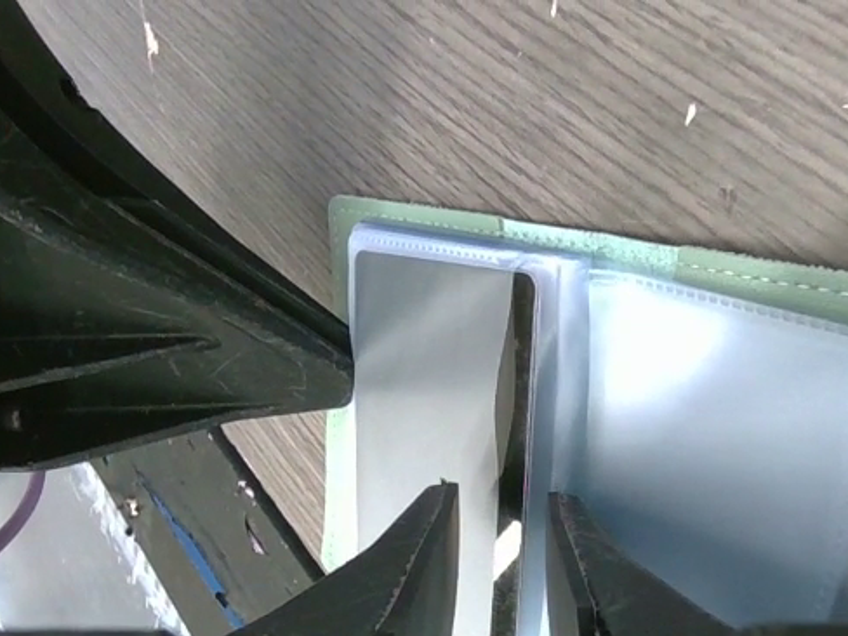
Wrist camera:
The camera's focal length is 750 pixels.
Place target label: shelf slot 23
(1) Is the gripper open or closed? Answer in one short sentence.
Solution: The gripper is open.
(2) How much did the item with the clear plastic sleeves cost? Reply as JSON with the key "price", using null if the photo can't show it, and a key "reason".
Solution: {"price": null, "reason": "The photo can't show what it cost."}
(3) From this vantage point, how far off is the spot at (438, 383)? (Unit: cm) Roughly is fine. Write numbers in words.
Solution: Sixteen centimetres.
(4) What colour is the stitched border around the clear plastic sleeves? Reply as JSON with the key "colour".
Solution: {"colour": "light green"}
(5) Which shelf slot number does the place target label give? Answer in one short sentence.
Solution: The label gives shelf slot 23.
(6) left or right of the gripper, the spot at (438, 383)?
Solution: Left.
